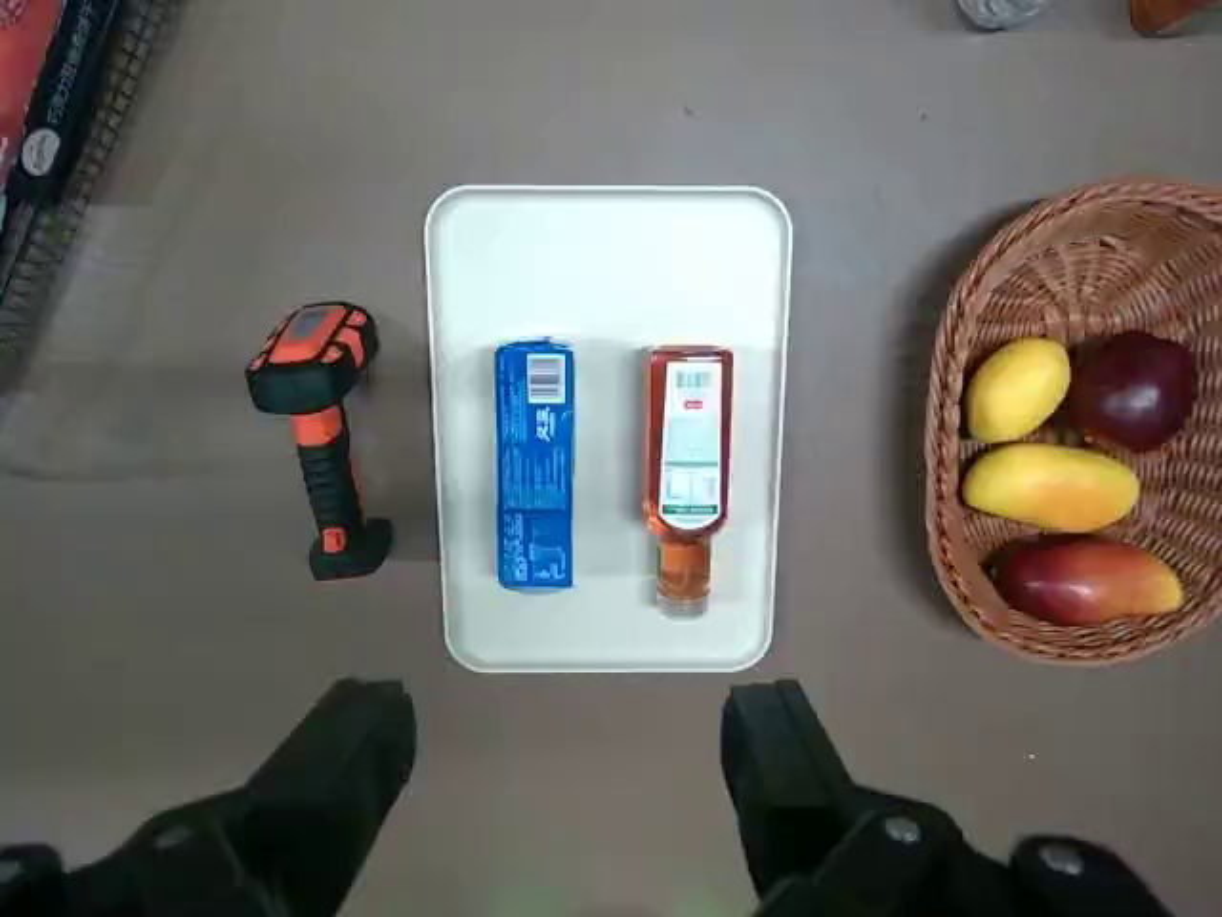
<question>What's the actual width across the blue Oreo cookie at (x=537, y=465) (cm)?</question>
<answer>Around 5 cm across.</answer>
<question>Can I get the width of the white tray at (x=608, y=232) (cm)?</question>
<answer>roughly 27 cm</answer>
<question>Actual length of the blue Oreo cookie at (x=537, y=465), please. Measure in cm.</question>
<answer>Looks like 17 cm.</answer>
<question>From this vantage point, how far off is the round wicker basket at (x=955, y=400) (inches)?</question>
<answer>I'd estimate 20 in.</answer>
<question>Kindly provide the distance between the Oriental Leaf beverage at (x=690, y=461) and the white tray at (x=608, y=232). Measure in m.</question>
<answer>roughly 0.18 m</answer>
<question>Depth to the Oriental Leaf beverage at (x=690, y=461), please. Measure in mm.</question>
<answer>The Oriental Leaf beverage at (x=690, y=461) sits about 513 mm away.</answer>
